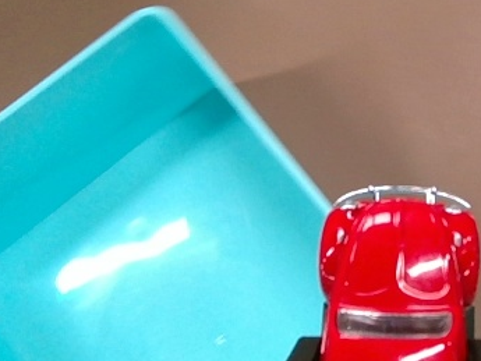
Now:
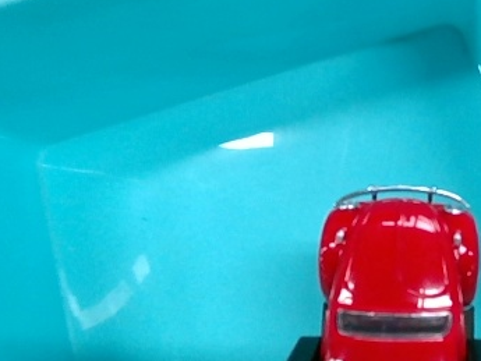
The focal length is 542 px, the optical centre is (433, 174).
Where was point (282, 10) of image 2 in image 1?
[94, 125]
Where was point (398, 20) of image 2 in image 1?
[176, 102]
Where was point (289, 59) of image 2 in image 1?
[119, 153]
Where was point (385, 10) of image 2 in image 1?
[163, 100]
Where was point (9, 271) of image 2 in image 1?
out of view
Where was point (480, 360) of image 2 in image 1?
on the gripper
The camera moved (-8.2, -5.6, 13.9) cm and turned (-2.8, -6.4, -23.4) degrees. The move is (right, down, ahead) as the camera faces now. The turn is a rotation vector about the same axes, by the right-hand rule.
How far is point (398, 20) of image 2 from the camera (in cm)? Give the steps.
Same point in image 1: (176, 102)
Lens distortion: small
With the camera's turn undone = (176, 102) rotated by (2.8, 6.4, 23.4) degrees = (295, -3)
Shift in x = 295 - 398 = -103 px
Pixels from centre = 295 - 433 = -138 px
Depth = (focal length * move right - pixels from centre * move ahead) / shift = (542 * (-8.2) - (-138) * 13.9) / (-103) = (-4444.4 - (-1918.2)) / (-103) = -2526.2 / (-103) = 24.5 cm
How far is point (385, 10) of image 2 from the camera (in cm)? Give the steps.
Same point in image 1: (163, 100)
Lens distortion: small
With the camera's turn undone = (163, 100) rotated by (2.8, 6.4, 23.4) degrees = (285, -9)
Shift in x = 285 - 385 = -100 px
Pixels from centre = 285 - 433 = -148 px
Depth = (focal length * move right - pixels from centre * move ahead) / shift = (542 * (-8.2) - (-148) * 13.9) / (-100) = (-4444.4 - (-2057.2)) / (-100) = -2387.2 / (-100) = 23.9 cm
